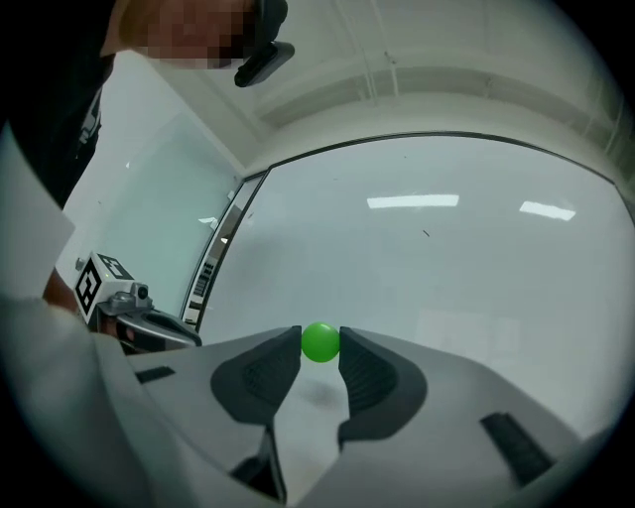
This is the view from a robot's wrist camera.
How far from the camera would you say the whiteboard located at x=447, y=267 is? It may not be in the frame, in which case answer "missing".
roughly 14 centimetres
What's the camera depth reading for the small green round magnet? It may not be in the frame, in which case answer "missing".
roughly 9 centimetres
